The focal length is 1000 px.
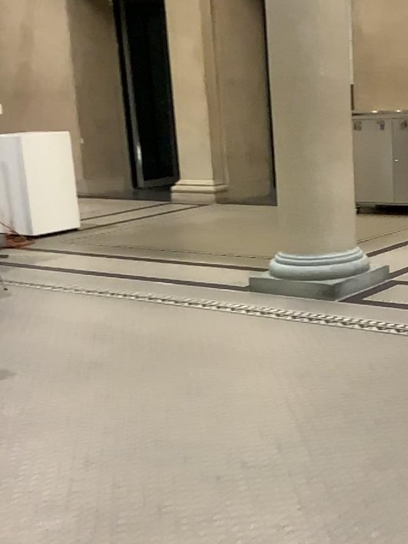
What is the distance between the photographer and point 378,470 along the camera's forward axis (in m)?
3.73

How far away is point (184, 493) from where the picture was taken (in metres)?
3.67

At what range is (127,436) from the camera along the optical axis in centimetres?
428

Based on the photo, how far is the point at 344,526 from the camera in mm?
3287
